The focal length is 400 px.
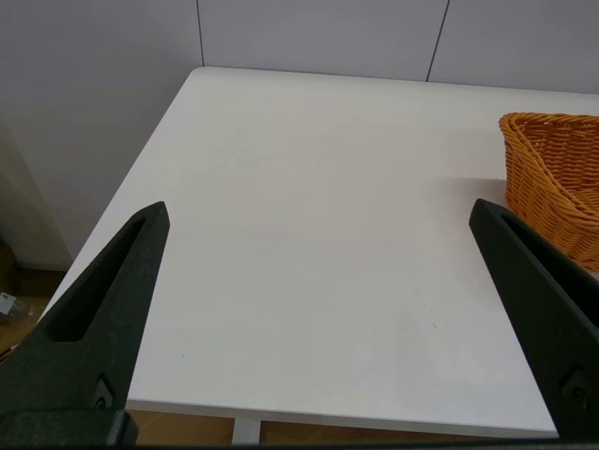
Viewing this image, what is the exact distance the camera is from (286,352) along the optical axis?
313 millimetres

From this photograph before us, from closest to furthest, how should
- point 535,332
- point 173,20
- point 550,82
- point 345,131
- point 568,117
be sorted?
point 535,332 → point 568,117 → point 345,131 → point 173,20 → point 550,82

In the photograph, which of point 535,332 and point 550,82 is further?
point 550,82

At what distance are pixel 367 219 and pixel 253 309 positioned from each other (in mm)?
169

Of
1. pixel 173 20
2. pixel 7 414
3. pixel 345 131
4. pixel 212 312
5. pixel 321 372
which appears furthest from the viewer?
pixel 173 20

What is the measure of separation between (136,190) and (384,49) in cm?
48.7

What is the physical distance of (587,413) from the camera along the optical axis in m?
0.074

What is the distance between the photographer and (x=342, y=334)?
1.078 feet

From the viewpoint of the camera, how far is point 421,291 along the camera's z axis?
370mm

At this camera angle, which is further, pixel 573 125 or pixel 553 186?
pixel 573 125

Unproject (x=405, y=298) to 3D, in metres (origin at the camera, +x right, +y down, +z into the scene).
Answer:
(0.095, 0.066, 0.362)

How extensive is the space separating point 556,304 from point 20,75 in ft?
2.936

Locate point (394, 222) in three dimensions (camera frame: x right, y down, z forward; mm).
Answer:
(103, -3, 439)

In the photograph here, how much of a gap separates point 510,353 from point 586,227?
119 millimetres

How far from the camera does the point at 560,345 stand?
81 mm

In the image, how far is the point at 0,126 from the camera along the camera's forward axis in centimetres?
79.9

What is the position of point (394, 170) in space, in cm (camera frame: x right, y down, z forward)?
(12.0, -6.9, 51.5)

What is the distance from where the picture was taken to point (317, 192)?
46.6 centimetres

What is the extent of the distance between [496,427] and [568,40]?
2.258ft

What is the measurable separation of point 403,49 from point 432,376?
1.886ft

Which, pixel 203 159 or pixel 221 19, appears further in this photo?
pixel 221 19

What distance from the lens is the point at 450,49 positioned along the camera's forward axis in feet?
2.282

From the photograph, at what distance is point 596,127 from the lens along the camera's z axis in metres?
0.455
